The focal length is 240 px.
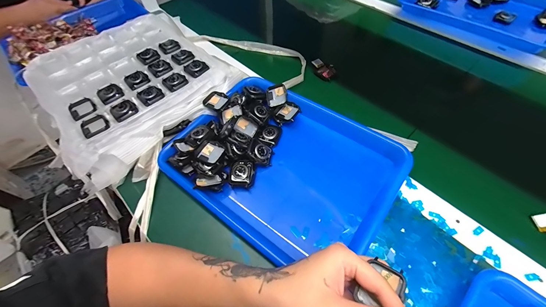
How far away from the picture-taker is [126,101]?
16.30 inches

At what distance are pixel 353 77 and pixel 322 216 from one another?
2.24 metres

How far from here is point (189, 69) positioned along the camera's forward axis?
44.8 cm

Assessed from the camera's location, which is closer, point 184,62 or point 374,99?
point 184,62

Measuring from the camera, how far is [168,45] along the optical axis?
1.643 ft

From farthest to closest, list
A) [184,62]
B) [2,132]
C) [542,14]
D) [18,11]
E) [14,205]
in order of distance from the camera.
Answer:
[2,132] → [14,205] → [18,11] → [542,14] → [184,62]

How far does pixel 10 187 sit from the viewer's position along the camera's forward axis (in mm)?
1143

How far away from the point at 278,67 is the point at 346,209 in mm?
447

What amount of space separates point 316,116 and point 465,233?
265mm

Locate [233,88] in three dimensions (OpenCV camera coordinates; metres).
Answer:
(-0.075, -0.124, 0.455)

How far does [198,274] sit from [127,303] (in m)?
0.10

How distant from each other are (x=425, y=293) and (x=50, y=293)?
403 mm

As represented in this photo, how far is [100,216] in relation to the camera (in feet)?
3.04

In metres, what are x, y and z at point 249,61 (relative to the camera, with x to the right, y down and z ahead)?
(-0.060, -0.231, 0.600)

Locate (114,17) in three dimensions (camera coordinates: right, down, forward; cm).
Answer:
(-47.2, -40.3, 71.1)

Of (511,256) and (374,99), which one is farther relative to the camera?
(374,99)

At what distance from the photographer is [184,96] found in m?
0.42

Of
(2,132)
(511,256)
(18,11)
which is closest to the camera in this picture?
(511,256)

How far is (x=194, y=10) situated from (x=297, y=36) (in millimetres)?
657

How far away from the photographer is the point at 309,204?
1.170ft

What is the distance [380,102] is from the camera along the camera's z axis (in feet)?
6.07

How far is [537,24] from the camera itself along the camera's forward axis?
1.732 ft

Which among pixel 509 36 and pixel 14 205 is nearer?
pixel 509 36
